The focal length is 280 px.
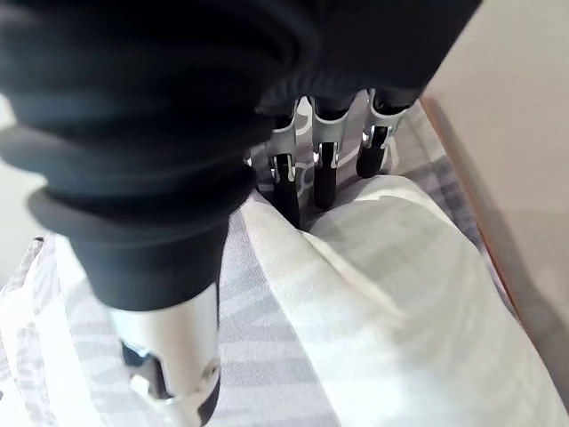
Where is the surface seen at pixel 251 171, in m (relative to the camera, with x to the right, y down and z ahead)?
(-0.005, -0.015, 0.076)

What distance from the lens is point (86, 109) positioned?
0.05 meters

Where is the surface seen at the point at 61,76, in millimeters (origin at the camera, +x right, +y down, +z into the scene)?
(-34, -24, 46)

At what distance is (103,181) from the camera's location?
56 mm

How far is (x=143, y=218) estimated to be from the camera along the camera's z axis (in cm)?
6.1

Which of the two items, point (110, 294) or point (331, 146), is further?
point (331, 146)

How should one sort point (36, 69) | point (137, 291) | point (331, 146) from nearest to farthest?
point (36, 69)
point (137, 291)
point (331, 146)

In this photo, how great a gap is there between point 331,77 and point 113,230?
6.6 centimetres

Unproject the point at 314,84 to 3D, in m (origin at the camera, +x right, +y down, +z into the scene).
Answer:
(0.012, -0.039, 0.076)

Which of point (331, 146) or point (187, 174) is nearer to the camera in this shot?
point (187, 174)

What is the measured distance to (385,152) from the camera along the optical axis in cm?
16.8

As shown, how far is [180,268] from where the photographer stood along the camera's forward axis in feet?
0.24

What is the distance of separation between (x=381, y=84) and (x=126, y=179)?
0.07 meters

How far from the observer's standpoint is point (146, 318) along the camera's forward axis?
0.08m

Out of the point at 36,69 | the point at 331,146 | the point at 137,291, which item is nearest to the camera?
the point at 36,69

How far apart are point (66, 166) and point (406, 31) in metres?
0.08

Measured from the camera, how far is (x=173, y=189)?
2.40 inches

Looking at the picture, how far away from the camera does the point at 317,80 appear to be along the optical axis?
0.246 feet

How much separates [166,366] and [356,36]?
108mm

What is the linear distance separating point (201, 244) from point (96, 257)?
0.96 inches

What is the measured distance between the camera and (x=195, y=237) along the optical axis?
0.233ft
